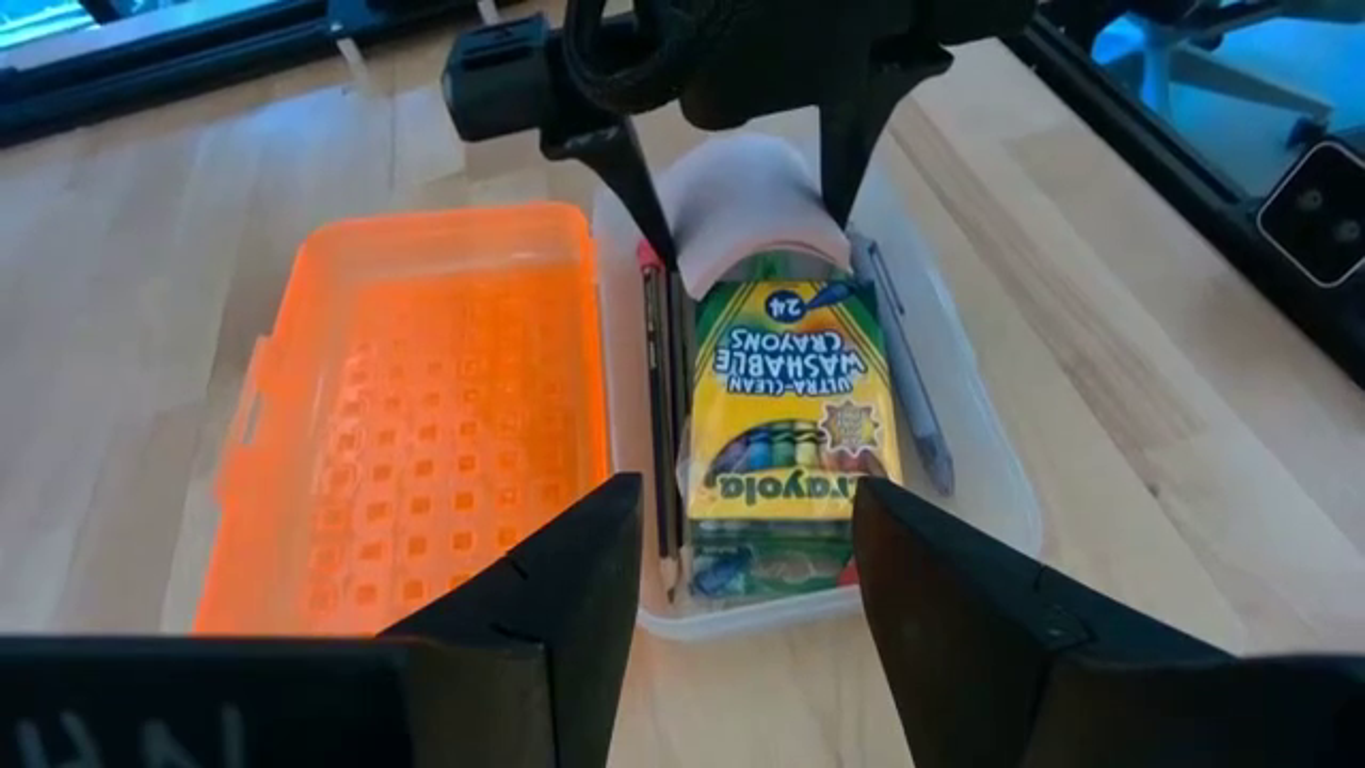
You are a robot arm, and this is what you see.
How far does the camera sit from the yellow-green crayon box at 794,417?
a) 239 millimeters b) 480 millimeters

a

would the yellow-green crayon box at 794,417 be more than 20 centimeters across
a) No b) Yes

a

